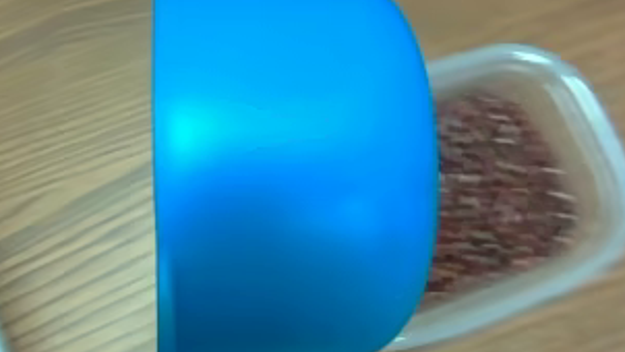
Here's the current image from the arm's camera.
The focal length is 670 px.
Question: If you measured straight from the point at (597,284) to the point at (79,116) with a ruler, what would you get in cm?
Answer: 30.1 centimeters

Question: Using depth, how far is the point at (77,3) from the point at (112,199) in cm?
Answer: 12.3 centimeters

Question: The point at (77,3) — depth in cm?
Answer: 38.6 centimeters

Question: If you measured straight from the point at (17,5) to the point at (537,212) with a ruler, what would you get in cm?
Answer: 31.0 centimeters

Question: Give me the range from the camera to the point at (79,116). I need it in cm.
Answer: 37.0 centimeters

